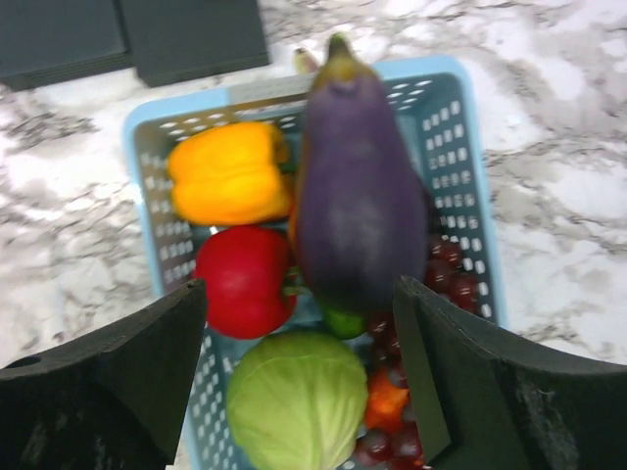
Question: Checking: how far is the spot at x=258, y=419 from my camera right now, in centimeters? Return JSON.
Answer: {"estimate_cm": 23.5}

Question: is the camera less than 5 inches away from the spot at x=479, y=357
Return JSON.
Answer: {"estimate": true}

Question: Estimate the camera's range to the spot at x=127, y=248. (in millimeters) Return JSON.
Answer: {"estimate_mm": 309}

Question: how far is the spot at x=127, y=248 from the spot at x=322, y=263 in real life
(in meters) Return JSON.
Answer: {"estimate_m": 0.195}

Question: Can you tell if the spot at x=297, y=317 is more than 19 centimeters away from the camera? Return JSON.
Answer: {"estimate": true}

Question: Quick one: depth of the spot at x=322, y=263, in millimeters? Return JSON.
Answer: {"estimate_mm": 191}

